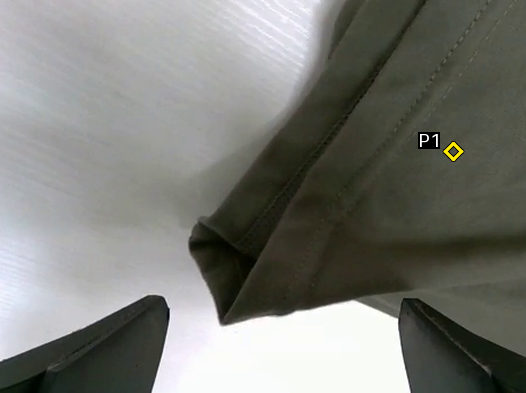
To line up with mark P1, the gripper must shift right.
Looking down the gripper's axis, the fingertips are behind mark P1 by 0.049 metres.
